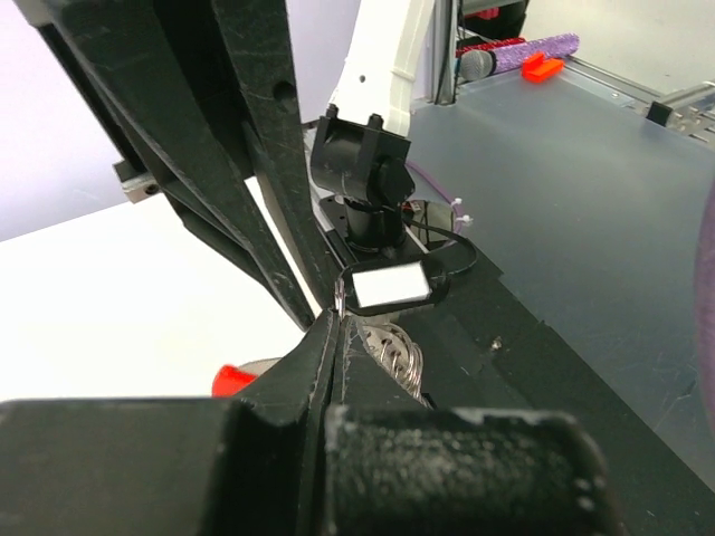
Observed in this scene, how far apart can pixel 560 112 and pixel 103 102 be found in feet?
2.260

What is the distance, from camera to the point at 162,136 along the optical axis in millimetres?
126

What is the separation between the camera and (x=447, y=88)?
70.9 centimetres

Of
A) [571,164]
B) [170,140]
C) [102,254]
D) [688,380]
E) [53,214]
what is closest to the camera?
[170,140]

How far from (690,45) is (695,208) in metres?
1.120

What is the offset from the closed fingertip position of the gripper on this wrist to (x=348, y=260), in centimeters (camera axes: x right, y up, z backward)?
(-0.3, 3.0, -32.4)

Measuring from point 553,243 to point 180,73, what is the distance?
447 mm

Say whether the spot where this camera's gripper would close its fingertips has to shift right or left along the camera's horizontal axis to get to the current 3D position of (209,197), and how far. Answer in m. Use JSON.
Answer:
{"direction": "left", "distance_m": 0.041}

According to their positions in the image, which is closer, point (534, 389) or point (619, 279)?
point (534, 389)

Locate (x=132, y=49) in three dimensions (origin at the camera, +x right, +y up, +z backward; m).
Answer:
(-0.057, 0.058, -0.112)

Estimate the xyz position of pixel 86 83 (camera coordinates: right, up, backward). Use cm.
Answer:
(-8.7, 6.1, -14.0)

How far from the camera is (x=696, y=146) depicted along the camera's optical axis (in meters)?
0.580

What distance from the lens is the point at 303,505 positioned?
6.5 centimetres

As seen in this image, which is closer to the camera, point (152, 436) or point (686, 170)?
point (152, 436)

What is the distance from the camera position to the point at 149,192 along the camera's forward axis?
185 mm

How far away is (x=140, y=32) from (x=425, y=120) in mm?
635

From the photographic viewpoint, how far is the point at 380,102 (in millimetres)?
370

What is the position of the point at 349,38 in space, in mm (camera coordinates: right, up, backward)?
(-9, 352, -655)

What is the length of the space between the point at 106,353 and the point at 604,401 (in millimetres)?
455

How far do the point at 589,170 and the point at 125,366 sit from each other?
0.589 meters

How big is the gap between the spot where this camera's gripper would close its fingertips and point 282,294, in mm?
24

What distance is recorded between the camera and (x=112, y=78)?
0.112 meters

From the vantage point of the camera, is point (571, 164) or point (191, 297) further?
point (571, 164)

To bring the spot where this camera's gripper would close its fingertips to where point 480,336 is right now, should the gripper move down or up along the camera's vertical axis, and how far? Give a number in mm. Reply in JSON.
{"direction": "down", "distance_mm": 41}

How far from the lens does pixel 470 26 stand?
3.810ft

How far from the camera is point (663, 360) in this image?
1.215 feet

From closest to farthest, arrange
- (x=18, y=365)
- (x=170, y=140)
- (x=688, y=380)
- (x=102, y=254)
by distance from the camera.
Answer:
(x=170, y=140)
(x=688, y=380)
(x=18, y=365)
(x=102, y=254)
